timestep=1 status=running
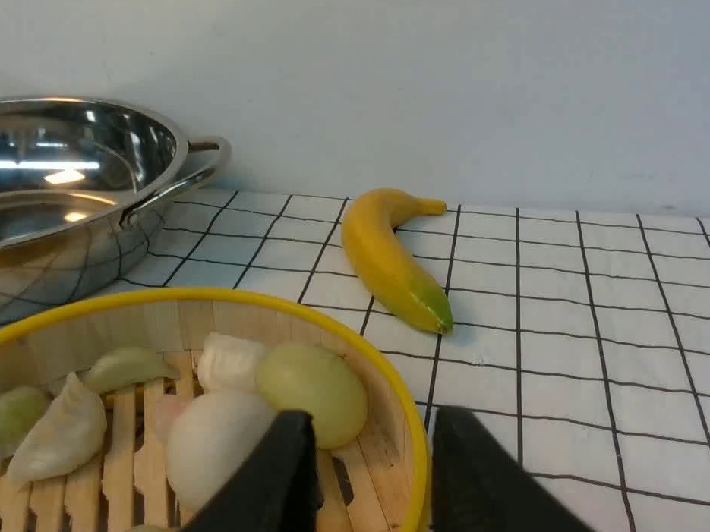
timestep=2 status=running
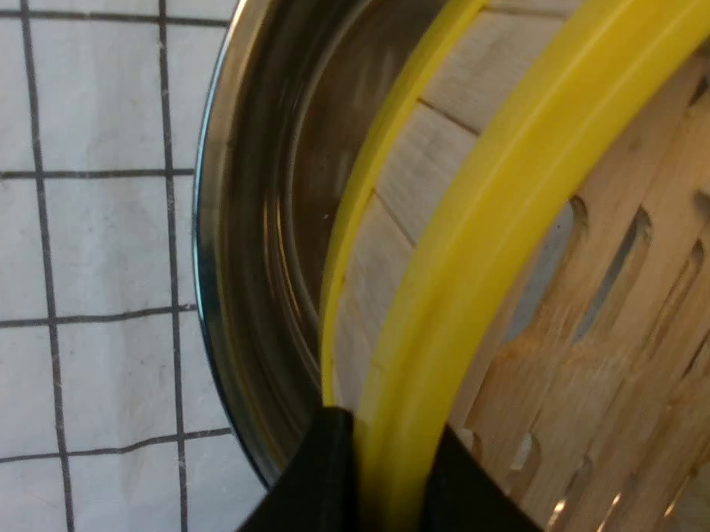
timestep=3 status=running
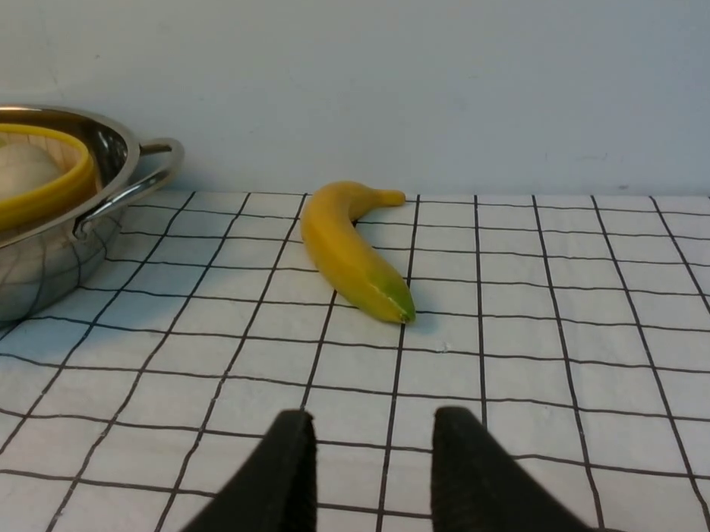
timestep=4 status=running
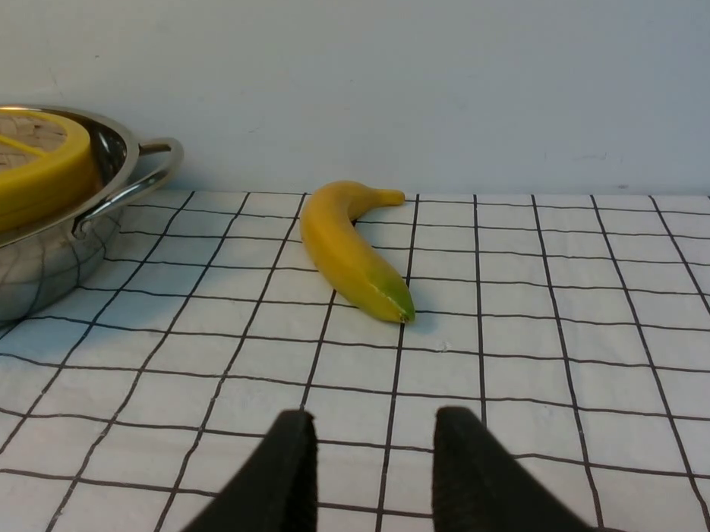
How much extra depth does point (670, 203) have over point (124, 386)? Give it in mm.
Approx. 193mm

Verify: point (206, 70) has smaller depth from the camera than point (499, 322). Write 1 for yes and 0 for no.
0

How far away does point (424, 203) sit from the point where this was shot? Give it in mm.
Approx. 588mm

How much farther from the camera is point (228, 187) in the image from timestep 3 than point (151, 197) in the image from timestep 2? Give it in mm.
389mm

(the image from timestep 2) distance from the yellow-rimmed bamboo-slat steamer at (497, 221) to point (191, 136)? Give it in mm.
Approx. 172mm

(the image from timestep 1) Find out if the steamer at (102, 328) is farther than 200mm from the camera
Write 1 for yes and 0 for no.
1

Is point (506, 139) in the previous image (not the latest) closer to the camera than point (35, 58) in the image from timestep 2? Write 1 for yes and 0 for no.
0

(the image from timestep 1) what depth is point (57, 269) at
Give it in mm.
Approx. 418mm

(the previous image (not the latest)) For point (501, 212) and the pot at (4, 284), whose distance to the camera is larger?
Point (501, 212)

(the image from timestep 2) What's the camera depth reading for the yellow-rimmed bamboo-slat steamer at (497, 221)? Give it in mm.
Approx. 71mm

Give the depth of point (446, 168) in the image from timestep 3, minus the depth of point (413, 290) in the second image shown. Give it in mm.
516mm

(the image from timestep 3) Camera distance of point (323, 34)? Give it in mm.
Approx. 537mm

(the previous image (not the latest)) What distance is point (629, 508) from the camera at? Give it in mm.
Approx. 312mm

